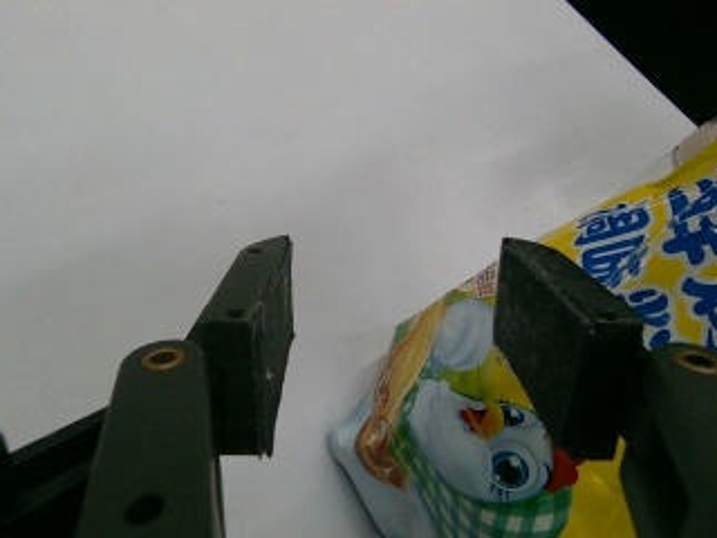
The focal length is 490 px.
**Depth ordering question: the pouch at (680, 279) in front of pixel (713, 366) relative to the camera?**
no

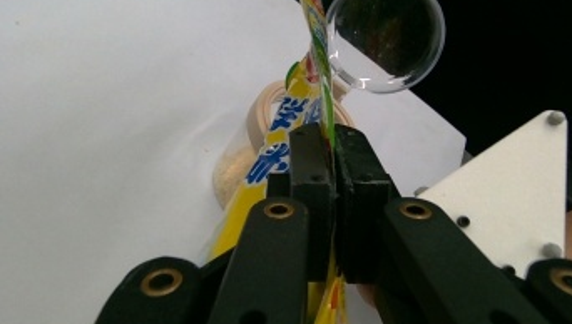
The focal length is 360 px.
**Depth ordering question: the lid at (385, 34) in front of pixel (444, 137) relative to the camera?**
yes

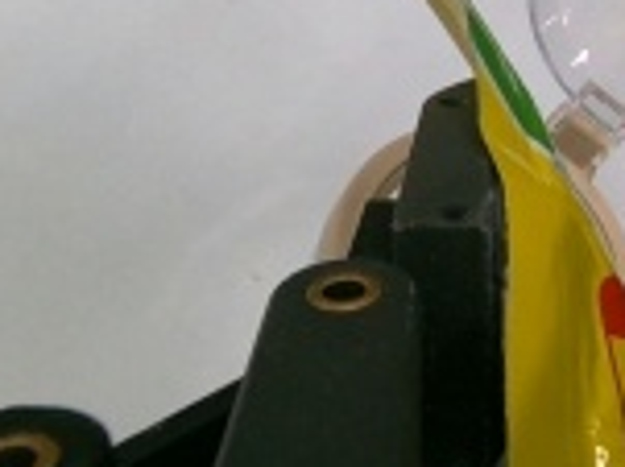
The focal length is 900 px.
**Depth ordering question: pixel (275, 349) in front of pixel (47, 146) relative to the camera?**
yes

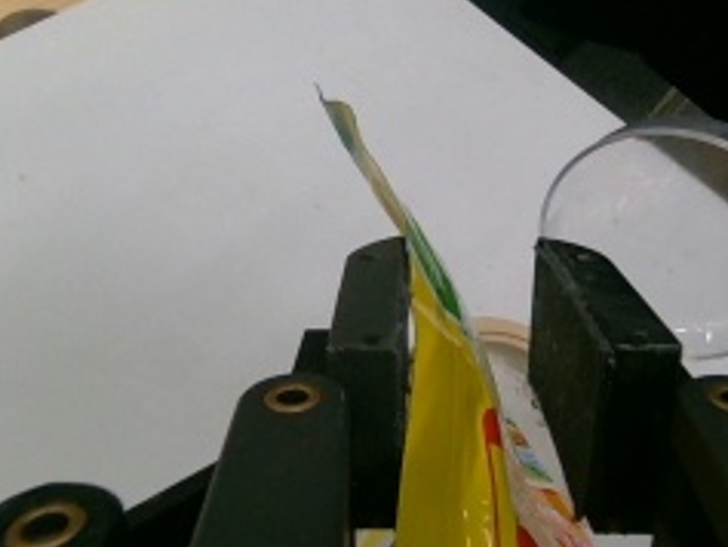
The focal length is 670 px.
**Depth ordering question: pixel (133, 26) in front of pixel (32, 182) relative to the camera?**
no

